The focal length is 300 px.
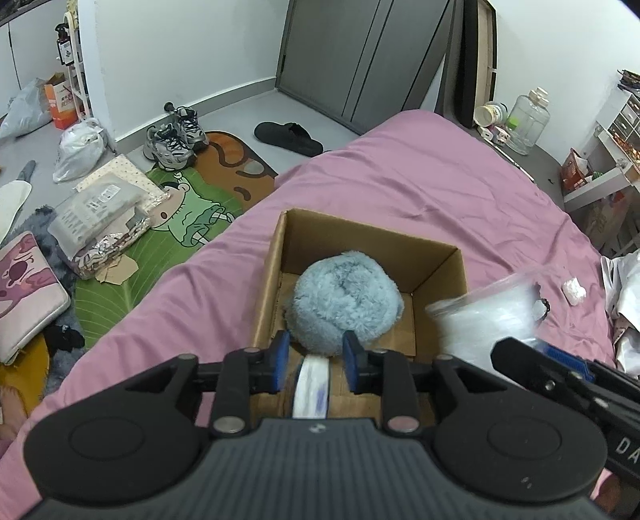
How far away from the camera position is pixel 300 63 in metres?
1.230

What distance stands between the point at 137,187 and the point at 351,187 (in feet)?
2.527

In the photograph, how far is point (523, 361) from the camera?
102 mm

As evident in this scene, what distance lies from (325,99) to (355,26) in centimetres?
41.7

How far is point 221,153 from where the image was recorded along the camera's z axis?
1029 mm

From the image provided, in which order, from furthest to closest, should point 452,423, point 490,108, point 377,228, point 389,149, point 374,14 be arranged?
point 374,14, point 490,108, point 389,149, point 377,228, point 452,423

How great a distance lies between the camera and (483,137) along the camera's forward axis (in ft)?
2.209

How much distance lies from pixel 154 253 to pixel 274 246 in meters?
0.699

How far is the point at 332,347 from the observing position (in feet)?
0.730

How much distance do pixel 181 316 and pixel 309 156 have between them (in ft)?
3.226

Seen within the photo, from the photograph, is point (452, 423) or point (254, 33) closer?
point (452, 423)

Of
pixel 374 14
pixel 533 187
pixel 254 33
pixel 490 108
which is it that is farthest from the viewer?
pixel 254 33

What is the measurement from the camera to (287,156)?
1085 millimetres

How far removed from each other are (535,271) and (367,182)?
301 mm

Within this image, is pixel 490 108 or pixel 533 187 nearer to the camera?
pixel 533 187

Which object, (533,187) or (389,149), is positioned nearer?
(389,149)

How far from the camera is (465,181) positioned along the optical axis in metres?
0.449

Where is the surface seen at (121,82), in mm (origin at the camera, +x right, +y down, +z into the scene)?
(-699, -659, 738)

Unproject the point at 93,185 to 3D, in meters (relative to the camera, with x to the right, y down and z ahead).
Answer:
(-0.769, -0.283, 0.788)

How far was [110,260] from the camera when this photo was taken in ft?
2.294

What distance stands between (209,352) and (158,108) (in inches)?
45.38

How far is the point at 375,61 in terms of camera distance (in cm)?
101.7

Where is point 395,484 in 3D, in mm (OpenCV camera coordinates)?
(14, 39, 42)
